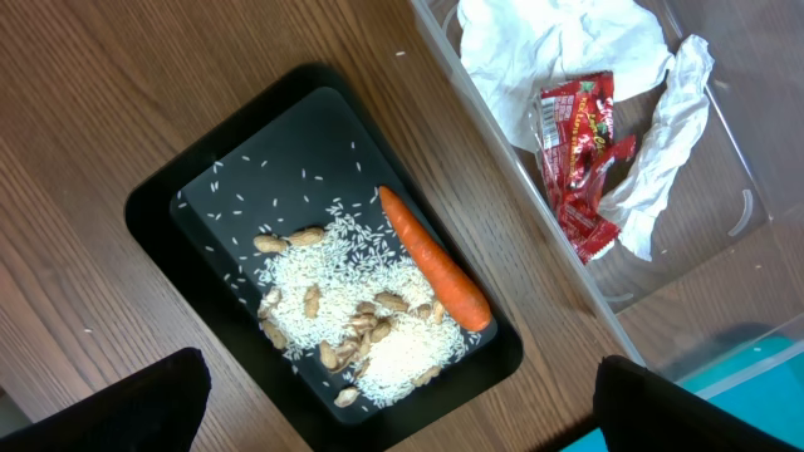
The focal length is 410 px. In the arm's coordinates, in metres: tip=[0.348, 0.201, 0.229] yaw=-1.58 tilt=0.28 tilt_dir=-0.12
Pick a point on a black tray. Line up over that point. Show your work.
Black tray: at (294, 131)
Going straight down, the gripper lands at: (394, 219)
Offset right in the image ≈ -0.077 m
Offset up in the image ≈ 0.066 m
Image right, in the arm's axes = (cos(yaw), sin(yaw)) = (cos(-1.58), sin(-1.58)) = (-0.009, -1.000)
Image up, in the arm's axes = (-sin(yaw), cos(yaw)) = (1.000, -0.009)
Move = offset right × image right + offset up × image up = -0.077 × (-0.009, -1.000) + 0.066 × (1.000, -0.009) = (0.067, 0.076) m
New position = tip + move = (0.348, 0.201) + (0.067, 0.076) = (0.415, 0.277) m
Distance to move = √(0.067² + 0.076²) = 0.101 m
Already lined up (within 0.02 m)? 0.101 ≥ 0.02, so no
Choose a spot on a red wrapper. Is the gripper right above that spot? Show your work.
Red wrapper: at (582, 151)
Going straight down, the gripper lands at: (394, 219)
Offset right in the image ≈ 0.136 m
Offset up in the image ≈ 0.052 m
Image right, in the arm's axes = (cos(yaw), sin(yaw)) = (cos(-1.58), sin(-1.58)) = (-0.009, -1.000)
Image up, in the arm's axes = (-sin(yaw), cos(yaw)) = (1.000, -0.009)
Move = offset right × image right + offset up × image up = 0.136 × (-0.009, -1.000) + 0.052 × (1.000, -0.009) = (0.051, -0.136) m
New position = tip + move = (0.348, 0.201) + (0.051, -0.136) = (0.399, 0.065) m
Distance to move = √(0.051² + (-0.136)²) = 0.145 m
Lined up (within 0.02 m)? 0.145 ≥ 0.02, so no
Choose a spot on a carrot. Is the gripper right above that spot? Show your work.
Carrot: at (459, 294)
Going straight down, the gripper lands at: (394, 219)
Offset right in the image ≈ 0.050 m
Offset up in the image ≈ -0.057 m
Image right, in the arm's axes = (cos(yaw), sin(yaw)) = (cos(-1.58), sin(-1.58)) = (-0.009, -1.000)
Image up, in the arm's axes = (-sin(yaw), cos(yaw)) = (1.000, -0.009)
Move = offset right × image right + offset up × image up = 0.050 × (-0.009, -1.000) + (-0.057) × (1.000, -0.009) = (-0.057, -0.049) m
New position = tip + move = (0.348, 0.201) + (-0.057, -0.049) = (0.291, 0.152) m
Distance to move = √((-0.057)² + (-0.049)²) = 0.075 m
Lined up (within 0.02 m)? 0.075 ≥ 0.02, so no
